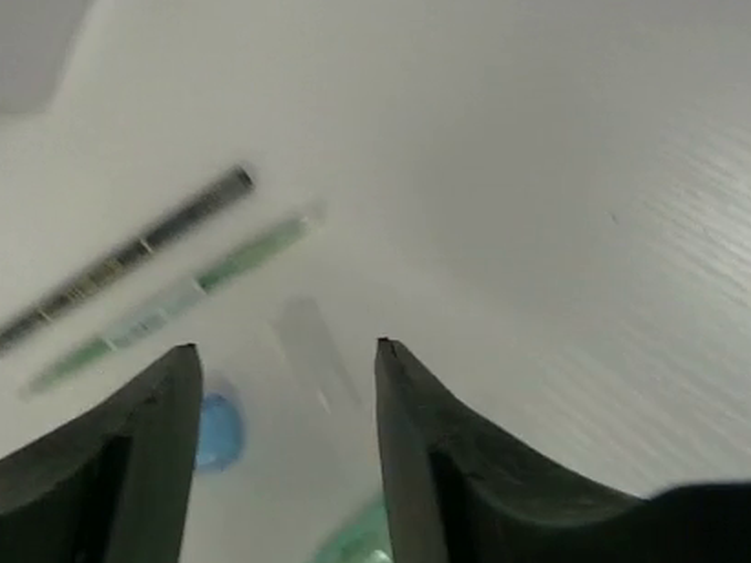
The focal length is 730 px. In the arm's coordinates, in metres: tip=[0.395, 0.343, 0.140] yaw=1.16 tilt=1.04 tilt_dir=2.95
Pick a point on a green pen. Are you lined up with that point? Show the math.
Green pen: pixel (176, 298)
Spot straight below the gripper: (410, 354)
Offset right in the picture ≈ -0.092 m
Offset up in the picture ≈ 0.022 m
Picture right, in the arm's axes = (cos(yaw), sin(yaw)) = (cos(1.16), sin(1.16)) = (0.399, 0.917)
Picture up, in the arm's axes = (-sin(yaw), cos(yaw)) = (-0.917, 0.399)
Move = offset right × picture right + offset up × picture up = -0.092 × (0.399, 0.917) + 0.022 × (-0.917, 0.399) = (-0.057, -0.076) m
Goal = tip + move = (0.395, 0.343) + (-0.057, -0.076) = (0.338, 0.267) m
Distance to move = √((-0.057)² + (-0.076)²) = 0.095 m
Lined up (within 0.02 m)? 0.095 ≥ 0.02, so no
